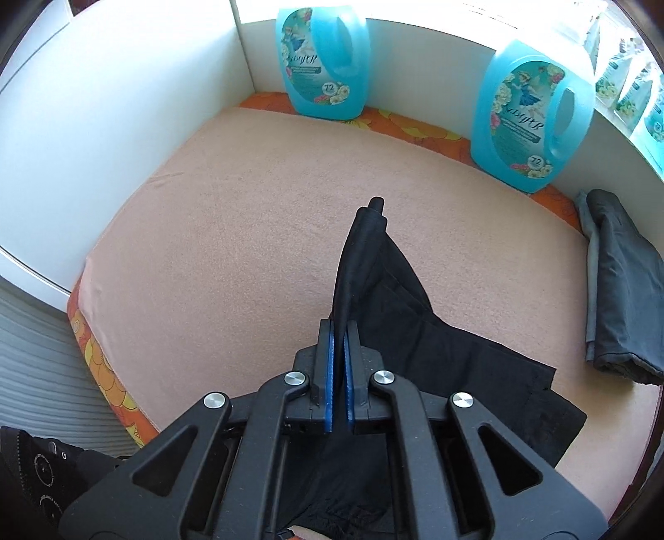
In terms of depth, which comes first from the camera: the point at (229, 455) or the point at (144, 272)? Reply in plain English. The point at (229, 455) is the nearer one.
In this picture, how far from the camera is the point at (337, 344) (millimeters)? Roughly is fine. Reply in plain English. 103 mm or so.
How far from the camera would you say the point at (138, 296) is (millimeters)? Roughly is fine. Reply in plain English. 273 mm.
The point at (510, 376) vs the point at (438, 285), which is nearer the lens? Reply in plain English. That would be the point at (510, 376).
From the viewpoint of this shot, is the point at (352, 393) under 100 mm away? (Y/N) Y.
